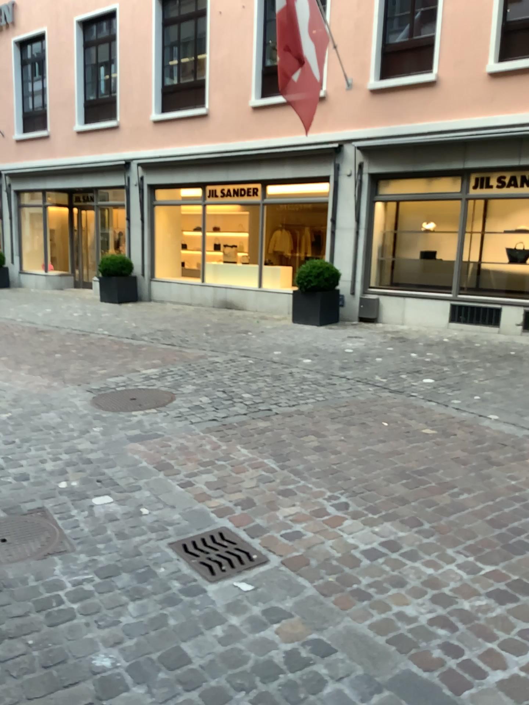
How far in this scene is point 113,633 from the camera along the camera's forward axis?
6.64 ft

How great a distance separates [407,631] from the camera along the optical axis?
6.77 ft

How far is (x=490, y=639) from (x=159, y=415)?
3.13m

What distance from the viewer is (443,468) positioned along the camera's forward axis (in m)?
3.60

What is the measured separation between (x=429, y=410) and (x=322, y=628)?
3086 mm

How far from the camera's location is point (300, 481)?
340cm

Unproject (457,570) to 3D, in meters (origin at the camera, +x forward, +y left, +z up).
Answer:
(2.46, -0.82, -0.95)

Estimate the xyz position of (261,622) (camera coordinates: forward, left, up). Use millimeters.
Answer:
(2104, 6, -1000)

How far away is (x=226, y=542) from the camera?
269 centimetres

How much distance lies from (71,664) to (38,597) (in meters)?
0.43

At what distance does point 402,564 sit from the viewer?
2498 millimetres

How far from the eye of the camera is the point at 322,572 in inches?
95.8

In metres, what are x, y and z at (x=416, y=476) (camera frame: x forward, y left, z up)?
(3.46, -0.90, -0.78)

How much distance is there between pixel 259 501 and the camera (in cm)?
314

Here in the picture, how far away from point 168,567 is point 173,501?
68 cm

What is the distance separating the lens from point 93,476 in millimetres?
3430
